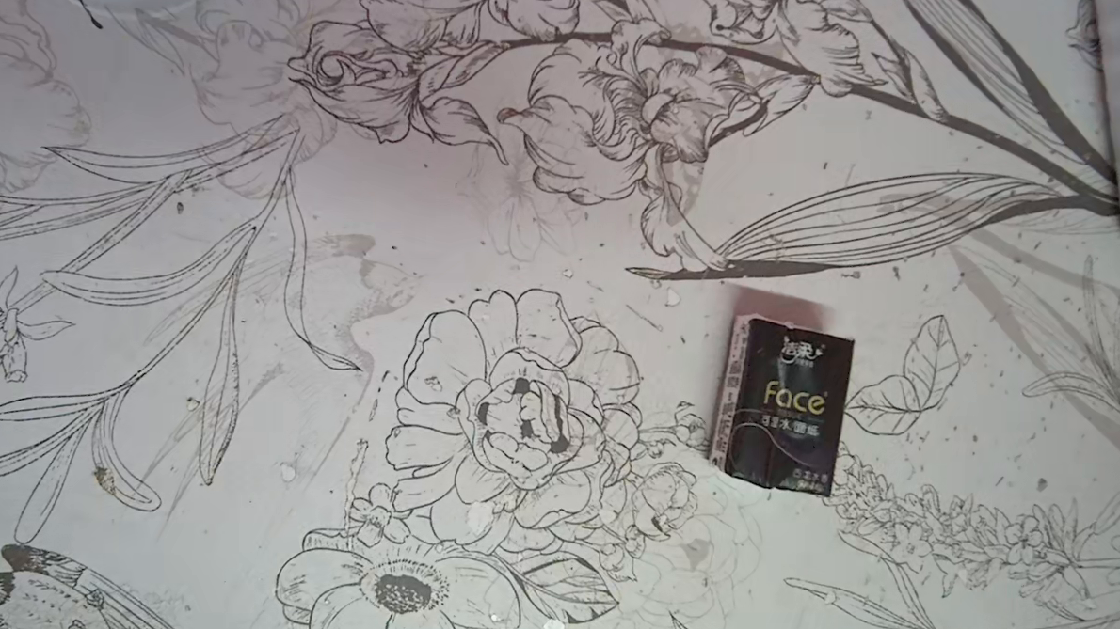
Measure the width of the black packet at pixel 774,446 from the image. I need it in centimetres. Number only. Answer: 4.8
